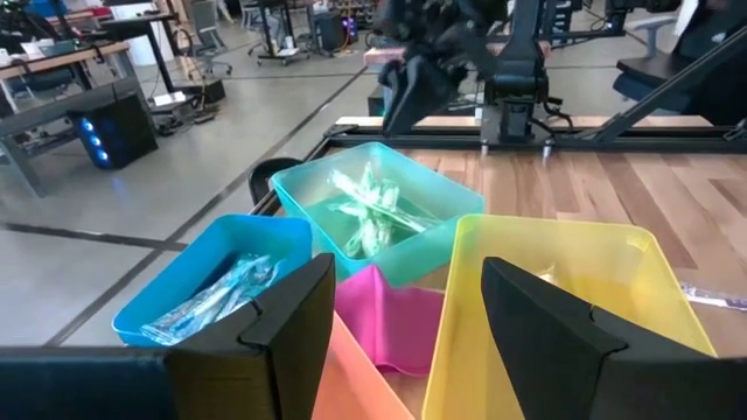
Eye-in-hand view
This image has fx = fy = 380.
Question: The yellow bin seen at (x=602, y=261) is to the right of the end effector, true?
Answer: Yes.

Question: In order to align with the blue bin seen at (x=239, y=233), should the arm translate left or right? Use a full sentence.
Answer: To bring the tool in line with the blue bin seen at (x=239, y=233), nudge it left.

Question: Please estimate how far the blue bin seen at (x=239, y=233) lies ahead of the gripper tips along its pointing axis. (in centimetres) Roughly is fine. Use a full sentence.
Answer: Along the gripper's pointing direction, the blue bin seen at (x=239, y=233) lies ahead of the fingertips by 34cm.

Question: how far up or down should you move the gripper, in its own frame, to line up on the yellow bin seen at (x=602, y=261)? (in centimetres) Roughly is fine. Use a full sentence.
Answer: For the arm to point straight at the yellow bin seen at (x=602, y=261), its up/down shift in the end effector's frame is 13cm down.

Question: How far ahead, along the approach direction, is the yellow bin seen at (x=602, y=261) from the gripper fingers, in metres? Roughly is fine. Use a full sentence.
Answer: To be level with the yellow bin seen at (x=602, y=261), the gripper must still advance 0.27m.

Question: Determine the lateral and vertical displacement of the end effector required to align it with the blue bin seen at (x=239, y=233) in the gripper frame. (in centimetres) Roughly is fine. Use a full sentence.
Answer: To line the gripper up with the blue bin seen at (x=239, y=233) in its own frame, it should move 18cm left and 13cm down.

